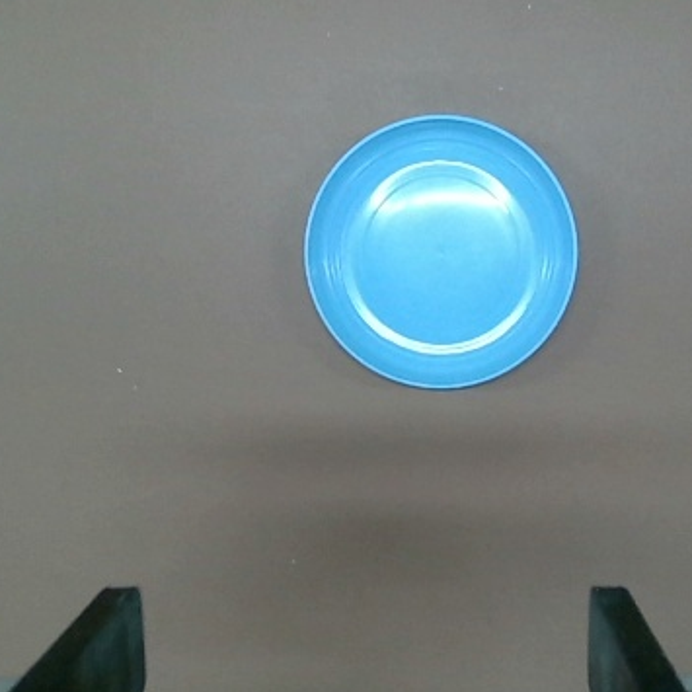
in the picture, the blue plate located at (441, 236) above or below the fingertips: above
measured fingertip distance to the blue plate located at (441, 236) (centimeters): 41.7
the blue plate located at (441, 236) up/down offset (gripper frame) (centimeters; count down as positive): -8.7
